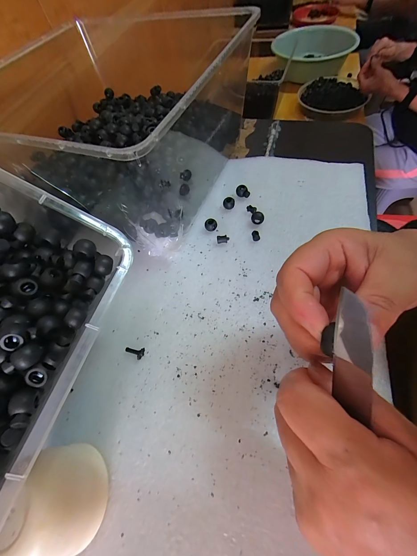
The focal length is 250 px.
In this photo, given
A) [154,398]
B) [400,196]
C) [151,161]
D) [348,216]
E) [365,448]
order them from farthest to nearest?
1. [400,196]
2. [348,216]
3. [151,161]
4. [154,398]
5. [365,448]

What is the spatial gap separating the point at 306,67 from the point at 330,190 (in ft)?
3.072

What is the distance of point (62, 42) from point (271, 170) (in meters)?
0.391

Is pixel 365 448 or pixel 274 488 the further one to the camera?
pixel 274 488

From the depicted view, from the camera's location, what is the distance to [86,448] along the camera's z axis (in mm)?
198

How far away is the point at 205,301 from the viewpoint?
0.271 metres

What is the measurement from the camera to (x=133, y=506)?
0.572ft

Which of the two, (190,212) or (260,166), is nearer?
(190,212)

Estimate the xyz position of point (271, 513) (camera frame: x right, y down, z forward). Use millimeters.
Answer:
(42, 158, 167)

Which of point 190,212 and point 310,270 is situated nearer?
point 310,270

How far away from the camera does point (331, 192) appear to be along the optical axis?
327mm

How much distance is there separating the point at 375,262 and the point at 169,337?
185 millimetres

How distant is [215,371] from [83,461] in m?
0.119

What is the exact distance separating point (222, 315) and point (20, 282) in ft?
0.566

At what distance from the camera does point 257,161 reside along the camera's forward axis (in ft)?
1.210

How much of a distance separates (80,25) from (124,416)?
0.545 meters

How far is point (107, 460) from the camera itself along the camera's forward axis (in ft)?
0.639

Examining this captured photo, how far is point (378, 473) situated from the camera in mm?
98

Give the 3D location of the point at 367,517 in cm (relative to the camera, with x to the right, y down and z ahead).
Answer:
(6.2, 9.3, 9.7)

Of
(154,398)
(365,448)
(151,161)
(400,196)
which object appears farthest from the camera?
(400,196)

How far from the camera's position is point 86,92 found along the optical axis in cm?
44.6

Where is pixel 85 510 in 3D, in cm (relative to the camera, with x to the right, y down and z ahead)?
(-8.2, 15.6, 16.6)

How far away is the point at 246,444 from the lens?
190 mm
